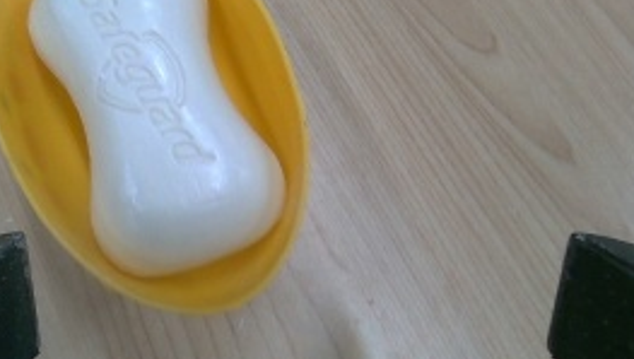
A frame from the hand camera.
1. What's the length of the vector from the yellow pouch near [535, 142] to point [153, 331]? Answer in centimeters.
Yellow pouch not visible.
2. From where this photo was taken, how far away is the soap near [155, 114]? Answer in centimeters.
12.7 centimetres.
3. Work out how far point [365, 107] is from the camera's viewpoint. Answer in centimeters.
20.2 centimetres.
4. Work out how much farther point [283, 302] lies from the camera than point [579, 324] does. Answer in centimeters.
8.5 centimetres.
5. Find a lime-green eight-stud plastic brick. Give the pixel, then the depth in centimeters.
Not in this picture.
